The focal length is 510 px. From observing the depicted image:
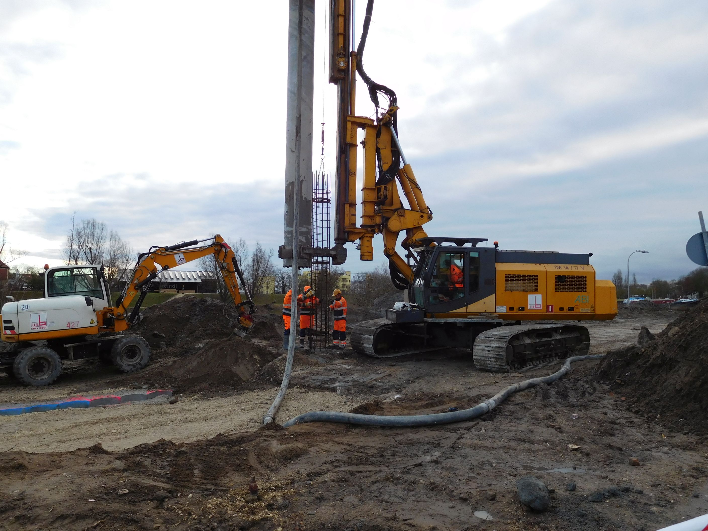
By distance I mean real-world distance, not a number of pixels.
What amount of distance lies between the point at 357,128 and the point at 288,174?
8.19ft

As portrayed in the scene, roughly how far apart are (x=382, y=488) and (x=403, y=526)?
712 millimetres

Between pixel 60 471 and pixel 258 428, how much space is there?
2453mm

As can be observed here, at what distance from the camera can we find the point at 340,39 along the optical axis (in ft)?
42.2

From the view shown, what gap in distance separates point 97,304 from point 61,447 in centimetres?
677

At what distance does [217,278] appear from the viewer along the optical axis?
27.4m

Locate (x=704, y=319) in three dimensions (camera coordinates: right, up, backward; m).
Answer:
(4.96, -0.77, -7.20)

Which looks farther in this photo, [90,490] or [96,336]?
[96,336]

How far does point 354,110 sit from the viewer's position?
42.4 ft

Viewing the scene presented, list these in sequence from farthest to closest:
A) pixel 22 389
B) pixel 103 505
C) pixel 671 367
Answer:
pixel 22 389, pixel 671 367, pixel 103 505

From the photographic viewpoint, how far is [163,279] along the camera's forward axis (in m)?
22.7

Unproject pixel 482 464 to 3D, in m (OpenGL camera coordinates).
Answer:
(1.29, -1.99, -5.09)

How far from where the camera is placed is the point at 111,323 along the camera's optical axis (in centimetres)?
1270

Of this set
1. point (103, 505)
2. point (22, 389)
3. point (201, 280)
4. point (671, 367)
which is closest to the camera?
point (103, 505)

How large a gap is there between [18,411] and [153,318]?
9.61m

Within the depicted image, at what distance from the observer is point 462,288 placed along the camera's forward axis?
1123cm

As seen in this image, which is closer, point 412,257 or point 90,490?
point 90,490

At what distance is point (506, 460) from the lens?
519 centimetres

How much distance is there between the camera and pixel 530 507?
3957mm

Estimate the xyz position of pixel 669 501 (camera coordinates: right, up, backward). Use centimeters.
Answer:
(264, -198, -425)

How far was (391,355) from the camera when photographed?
1240 centimetres

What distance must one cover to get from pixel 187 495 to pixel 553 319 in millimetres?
9540

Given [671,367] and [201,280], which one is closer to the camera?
[671,367]
